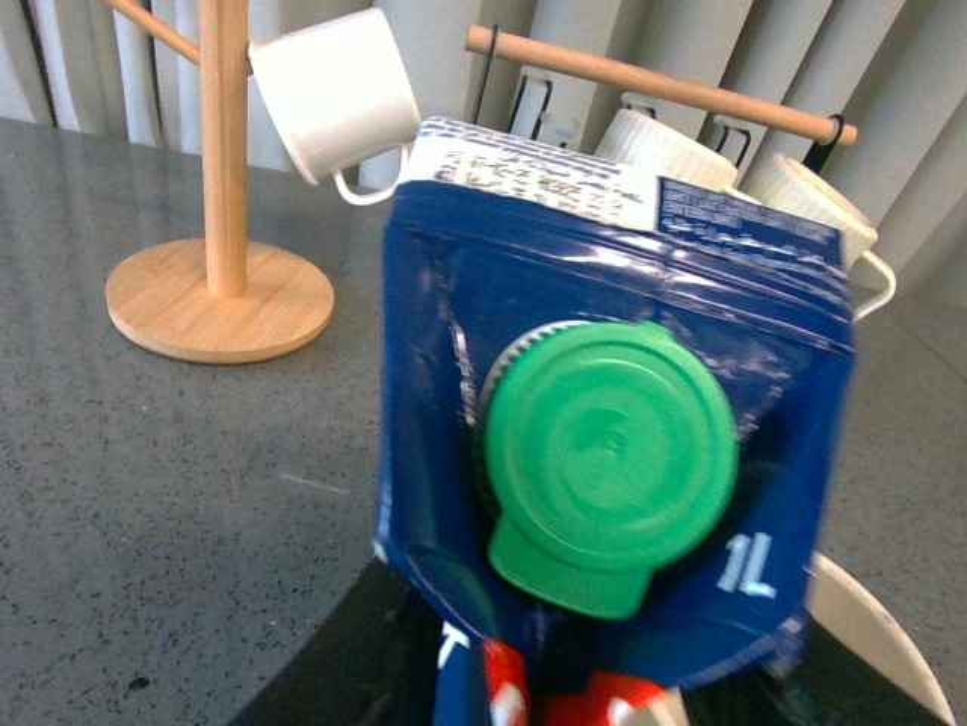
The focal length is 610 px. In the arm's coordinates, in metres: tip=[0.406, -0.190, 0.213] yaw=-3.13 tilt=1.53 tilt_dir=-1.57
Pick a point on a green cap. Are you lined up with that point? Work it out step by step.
Green cap: at (608, 468)
Where the gripper would land if lowered straight down: (536, 498)
Error right in the image ≈ -0.001 m
Error up in the image ≈ -0.021 m (measured parallel to the ground, though from here the point appears above the landing spot)
Image right, in the arm's axes = (cos(yaw), sin(yaw)) = (cos(-3.13), sin(-3.13)) = (-1.000, -0.012)
Image up, in the arm's axes = (-sin(yaw), cos(yaw)) = (0.012, -1.000)
Move = error right · image right + error up · image up = -0.001 · (-1.000, -0.012) + (-0.021) · (0.012, -1.000) = (0.001, 0.021) m
Goal = tip + move = (0.406, -0.190) + (0.001, 0.021) = (0.407, -0.169) m
Distance to move = √(0.001² + 0.021²) = 0.021 m
Lined up (within 0.02 m)? 0.021 ≥ 0.02, so no
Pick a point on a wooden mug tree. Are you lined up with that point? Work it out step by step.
Wooden mug tree: at (224, 227)
Where the gripper would land if lowered straight down: (536, 498)
Error right in the image ≈ -0.138 m
Error up in the image ≈ 0.251 m
Image right, in the arm's axes = (cos(yaw), sin(yaw)) = (cos(-3.13), sin(-3.13)) = (-1.000, -0.012)
Image up, in the arm's axes = (-sin(yaw), cos(yaw)) = (0.012, -1.000)
Move = error right · image right + error up · image up = -0.138 · (-1.000, -0.012) + 0.251 · (0.012, -1.000) = (0.141, -0.249) m
Goal = tip + move = (0.406, -0.190) + (0.141, -0.249) = (0.547, -0.439) m
Distance to move = √(0.141² + (-0.249)²) = 0.286 m
Lined up (within 0.02 m)? 0.286 ≥ 0.02, so no
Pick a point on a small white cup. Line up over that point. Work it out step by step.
Small white cup: at (336, 99)
Where the gripper would land if lowered straight down: (536, 498)
Error right in the image ≈ -0.084 m
Error up in the image ≈ 0.235 m
Image right, in the arm's axes = (cos(yaw), sin(yaw)) = (cos(-3.13), sin(-3.13)) = (-1.000, -0.012)
Image up, in the arm's axes = (-sin(yaw), cos(yaw)) = (0.012, -1.000)
Move = error right · image right + error up · image up = -0.084 · (-1.000, -0.012) + 0.235 · (0.012, -1.000) = (0.087, -0.234) m
Goal = tip + move = (0.406, -0.190) + (0.087, -0.234) = (0.493, -0.424) m
Distance to move = √(0.087² + (-0.234)²) = 0.250 m
Lined up before the move (within 0.02 m)? 0.250 ≥ 0.02, so no
